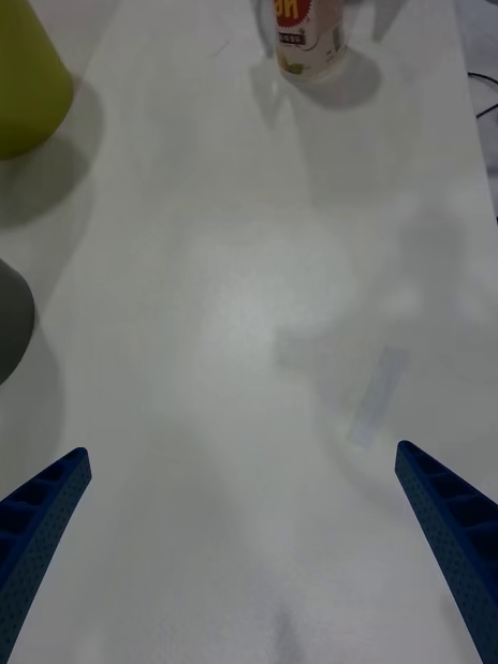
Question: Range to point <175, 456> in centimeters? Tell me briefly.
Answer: The camera sees point <175, 456> at a depth of 34.4 centimeters.

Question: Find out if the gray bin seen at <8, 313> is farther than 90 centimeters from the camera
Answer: nope

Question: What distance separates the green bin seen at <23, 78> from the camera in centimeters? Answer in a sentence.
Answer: Looking through the camera, the green bin seen at <23, 78> is about 43.3 centimeters away.

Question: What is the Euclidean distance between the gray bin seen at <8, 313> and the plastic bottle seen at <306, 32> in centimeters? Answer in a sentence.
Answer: A string stretched from the gray bin seen at <8, 313> to the plastic bottle seen at <306, 32> would measure 36.7 centimeters.

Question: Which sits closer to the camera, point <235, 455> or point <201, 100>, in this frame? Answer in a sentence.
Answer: Looking at point <235, 455> and point <201, 100>, what sits nearer the lens is point <235, 455>.

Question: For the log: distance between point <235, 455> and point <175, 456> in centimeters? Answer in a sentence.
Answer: Measured in 3D, the distance from point <235, 455> to point <175, 456> is 5.1 centimeters.

